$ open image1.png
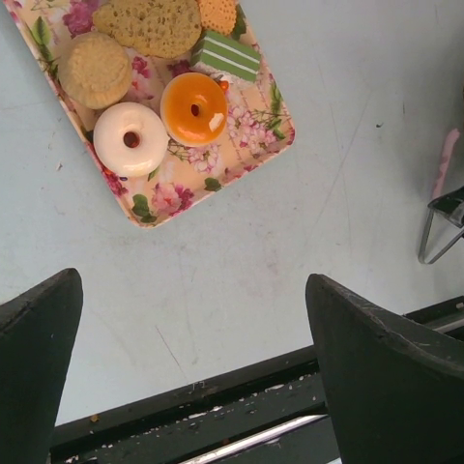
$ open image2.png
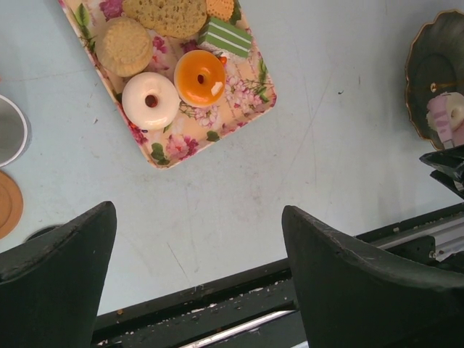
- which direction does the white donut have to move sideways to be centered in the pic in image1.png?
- Right.
